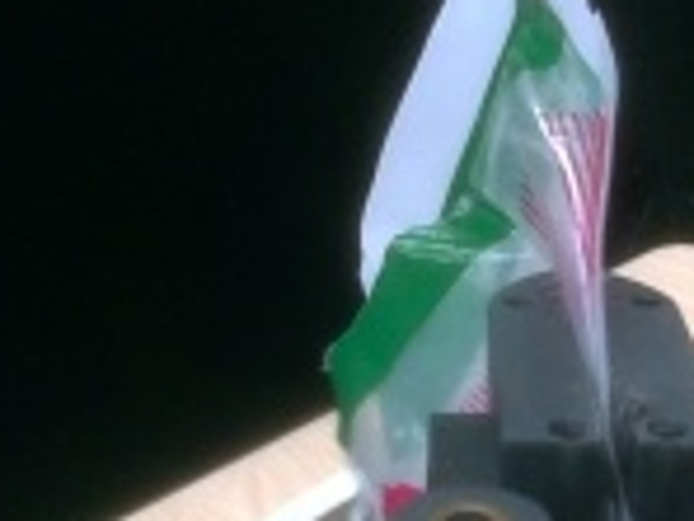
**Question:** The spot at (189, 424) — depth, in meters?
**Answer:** 1.42m

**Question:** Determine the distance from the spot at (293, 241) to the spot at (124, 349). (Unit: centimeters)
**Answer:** 26cm

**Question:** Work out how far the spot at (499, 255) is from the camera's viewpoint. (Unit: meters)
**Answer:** 0.13m

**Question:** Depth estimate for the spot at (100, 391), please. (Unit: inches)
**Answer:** 54in

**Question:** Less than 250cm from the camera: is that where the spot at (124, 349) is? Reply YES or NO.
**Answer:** YES

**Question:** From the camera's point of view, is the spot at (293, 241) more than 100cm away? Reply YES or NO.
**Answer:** YES

